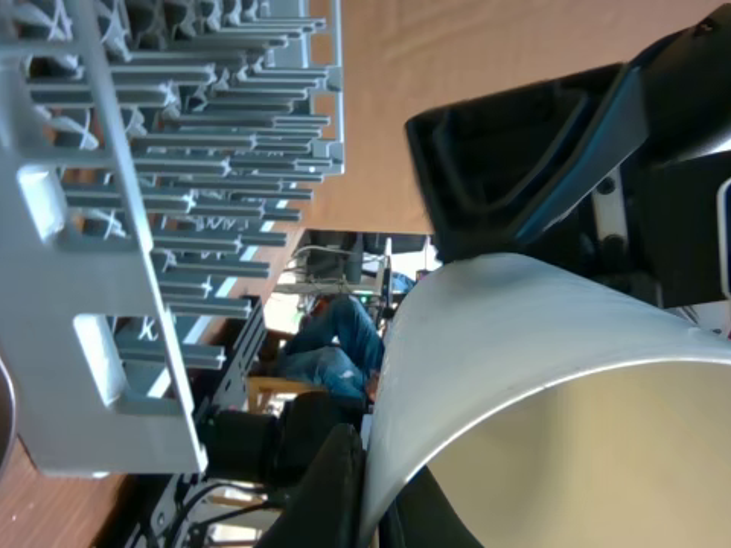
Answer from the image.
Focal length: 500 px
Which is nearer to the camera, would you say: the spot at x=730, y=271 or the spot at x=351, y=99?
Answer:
the spot at x=730, y=271
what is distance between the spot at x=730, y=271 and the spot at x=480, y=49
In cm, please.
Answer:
67.5 centimeters
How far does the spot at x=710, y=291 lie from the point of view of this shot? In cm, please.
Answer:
16.4 centimeters
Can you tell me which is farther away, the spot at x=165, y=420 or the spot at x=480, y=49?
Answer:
the spot at x=480, y=49
